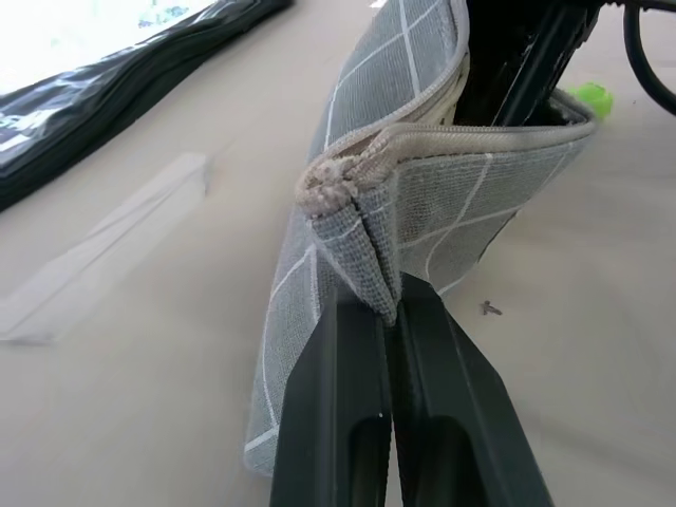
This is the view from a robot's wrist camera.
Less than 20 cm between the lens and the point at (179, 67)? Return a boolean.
false
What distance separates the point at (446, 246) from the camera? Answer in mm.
about 116 mm
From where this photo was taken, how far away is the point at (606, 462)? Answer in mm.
about 115 mm
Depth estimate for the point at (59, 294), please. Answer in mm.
about 217 mm
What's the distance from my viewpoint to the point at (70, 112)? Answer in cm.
about 34.3 cm
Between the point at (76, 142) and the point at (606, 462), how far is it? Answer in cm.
about 39.2 cm
